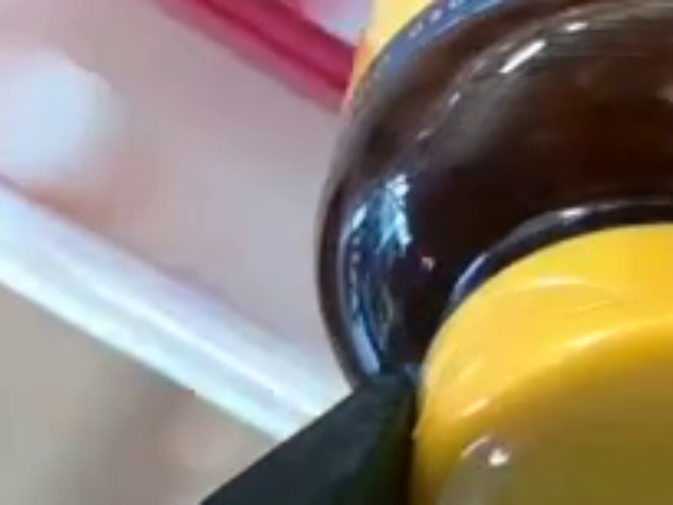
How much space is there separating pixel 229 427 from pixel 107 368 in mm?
52

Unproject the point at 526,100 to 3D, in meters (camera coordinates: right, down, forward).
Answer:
(0.018, -0.014, 0.099)

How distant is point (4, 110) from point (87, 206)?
5.9cm

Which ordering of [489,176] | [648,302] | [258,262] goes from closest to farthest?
[648,302], [489,176], [258,262]

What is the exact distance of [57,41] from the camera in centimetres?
39.0

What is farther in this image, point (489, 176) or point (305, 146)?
point (305, 146)

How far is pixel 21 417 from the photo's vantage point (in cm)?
44.0

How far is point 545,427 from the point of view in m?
0.08

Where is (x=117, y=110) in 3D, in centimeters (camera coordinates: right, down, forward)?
(-7.9, -5.3, 42.9)

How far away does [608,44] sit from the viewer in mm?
97

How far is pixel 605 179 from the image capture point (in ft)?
0.32

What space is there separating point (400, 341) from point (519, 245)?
0.02 metres

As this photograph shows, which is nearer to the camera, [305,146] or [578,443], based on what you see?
[578,443]

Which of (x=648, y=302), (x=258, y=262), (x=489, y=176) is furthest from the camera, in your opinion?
(x=258, y=262)

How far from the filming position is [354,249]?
0.11m

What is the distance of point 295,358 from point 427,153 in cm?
31.1

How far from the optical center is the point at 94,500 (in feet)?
1.44

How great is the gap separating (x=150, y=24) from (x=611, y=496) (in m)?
0.37

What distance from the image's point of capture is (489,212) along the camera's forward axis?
0.10 meters

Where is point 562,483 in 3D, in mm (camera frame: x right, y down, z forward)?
(18, 18, 83)

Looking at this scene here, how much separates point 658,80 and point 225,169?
34.1cm

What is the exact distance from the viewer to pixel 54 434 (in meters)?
0.44

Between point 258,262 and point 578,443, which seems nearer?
point 578,443
